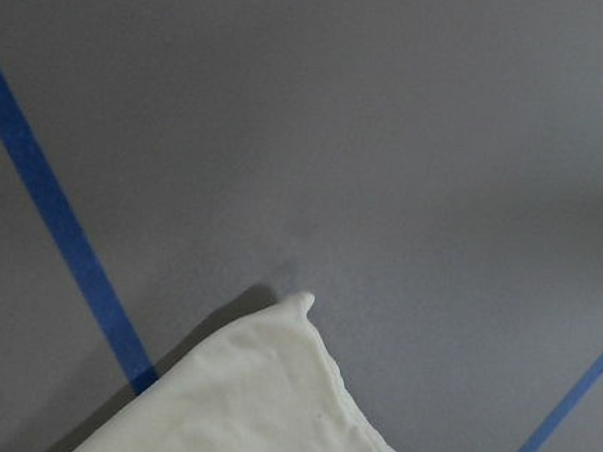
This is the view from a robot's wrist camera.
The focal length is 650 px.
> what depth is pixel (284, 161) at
27.0 centimeters.
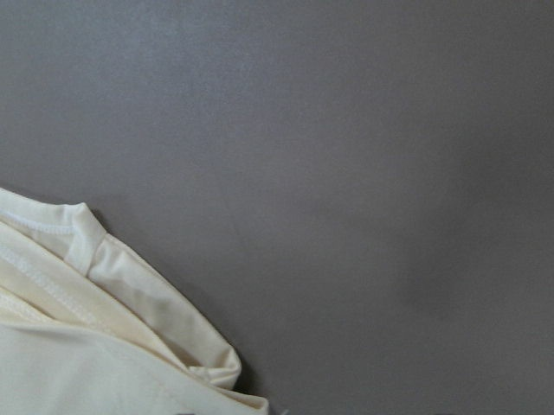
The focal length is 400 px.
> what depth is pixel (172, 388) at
18.6 centimeters.
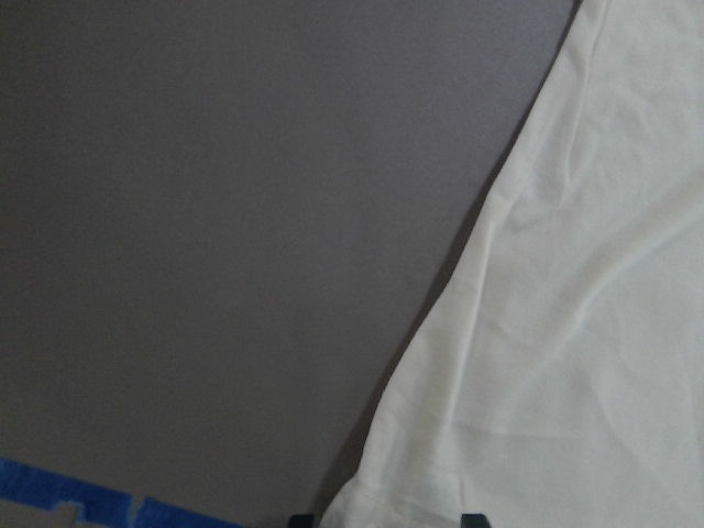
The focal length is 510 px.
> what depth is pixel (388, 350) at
16.3 centimeters.
